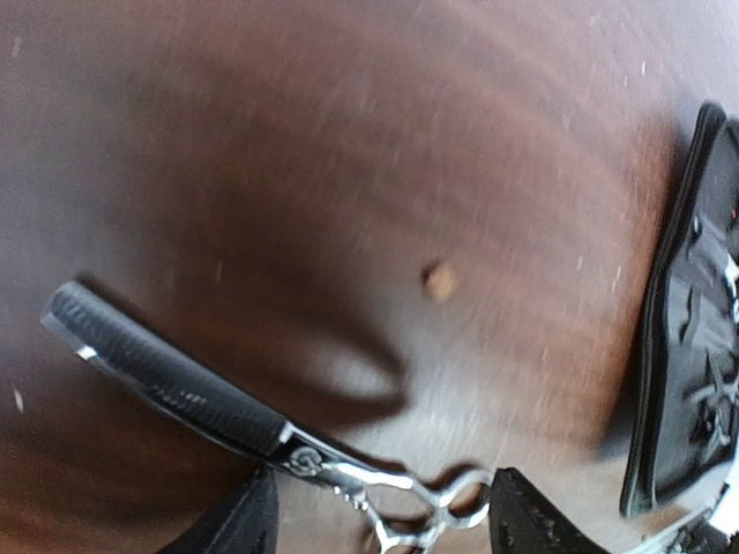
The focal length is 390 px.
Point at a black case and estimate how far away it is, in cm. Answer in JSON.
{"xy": [684, 435], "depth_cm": 16.1}
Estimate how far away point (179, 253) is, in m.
0.077
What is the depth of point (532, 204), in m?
0.111
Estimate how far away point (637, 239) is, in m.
0.138
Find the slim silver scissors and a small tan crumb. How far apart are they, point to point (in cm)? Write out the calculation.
Slim silver scissors: pixel (165, 377), depth ≈ 7.8 cm
Small tan crumb: pixel (440, 277), depth ≈ 10.3 cm
Difference in the image plane ≈ 6.9 cm
Depth difference = 10.3 - 7.8 = 2.5 cm
Straight-line distance = √(difference in the image plane² + depth difference²) = √(6.9² + 2.5²) = 7.3 cm
